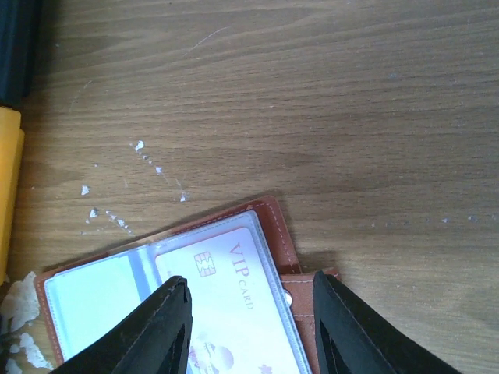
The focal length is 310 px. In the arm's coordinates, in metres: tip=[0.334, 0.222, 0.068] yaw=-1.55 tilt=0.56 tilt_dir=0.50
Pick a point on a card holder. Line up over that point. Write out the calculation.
Card holder: at (297, 282)
Going straight down, the gripper lands at: (280, 262)
Offset right in the picture ≈ 0.008 m
Offset up in the picture ≈ -0.008 m
Picture right, in the arm's axes = (cos(yaw), sin(yaw)) = (cos(-1.55), sin(-1.55)) = (0.021, -1.000)
Picture up, in the arm's axes = (-sin(yaw), cos(yaw)) = (1.000, 0.021)
Move = offset right * picture right + offset up * picture up = 0.008 * (0.021, -1.000) + (-0.008) * (1.000, 0.021) = (-0.008, -0.008) m
Goal = tip + move = (0.334, 0.222) + (-0.008, -0.008) = (0.326, 0.214) m
Distance to move = sqrt((-0.008)^2 + (-0.008)^2) = 0.011 m
Lined up to begin with (within 0.02 m)? 0.011 < 0.02, so yes
